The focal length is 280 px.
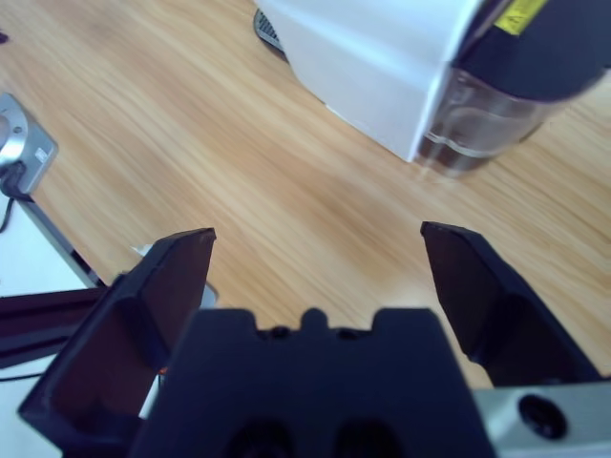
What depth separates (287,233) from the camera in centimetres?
34.9

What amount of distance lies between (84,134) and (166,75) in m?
0.161

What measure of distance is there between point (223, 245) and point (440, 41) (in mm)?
306

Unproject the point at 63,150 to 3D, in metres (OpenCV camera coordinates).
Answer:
(-0.392, -0.145, 0.437)

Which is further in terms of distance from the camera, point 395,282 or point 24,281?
point 24,281

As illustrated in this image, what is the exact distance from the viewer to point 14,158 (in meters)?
0.437

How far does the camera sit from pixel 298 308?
1.119ft

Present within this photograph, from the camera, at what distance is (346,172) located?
0.337 meters

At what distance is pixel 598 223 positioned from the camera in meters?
0.278

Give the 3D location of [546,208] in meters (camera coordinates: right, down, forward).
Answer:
(0.239, -0.035, 0.289)

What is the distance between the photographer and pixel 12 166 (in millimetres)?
438

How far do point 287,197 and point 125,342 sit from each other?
0.290 metres

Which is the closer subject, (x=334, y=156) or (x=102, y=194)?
(x=334, y=156)

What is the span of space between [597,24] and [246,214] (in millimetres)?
335

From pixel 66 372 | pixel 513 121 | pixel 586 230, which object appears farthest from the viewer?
pixel 586 230

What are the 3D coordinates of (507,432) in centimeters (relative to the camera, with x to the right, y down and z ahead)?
(2.9, 2.9, 4.2)

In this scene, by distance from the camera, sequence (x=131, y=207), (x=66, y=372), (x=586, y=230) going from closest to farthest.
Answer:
(x=66, y=372) < (x=586, y=230) < (x=131, y=207)

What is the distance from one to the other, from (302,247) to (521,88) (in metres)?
0.248

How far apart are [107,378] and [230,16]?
46.8 centimetres

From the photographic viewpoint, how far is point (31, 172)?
440mm

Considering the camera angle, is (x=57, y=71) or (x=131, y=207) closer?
(x=131, y=207)

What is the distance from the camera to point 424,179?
0.316m

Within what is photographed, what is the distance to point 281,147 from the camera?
0.356 m
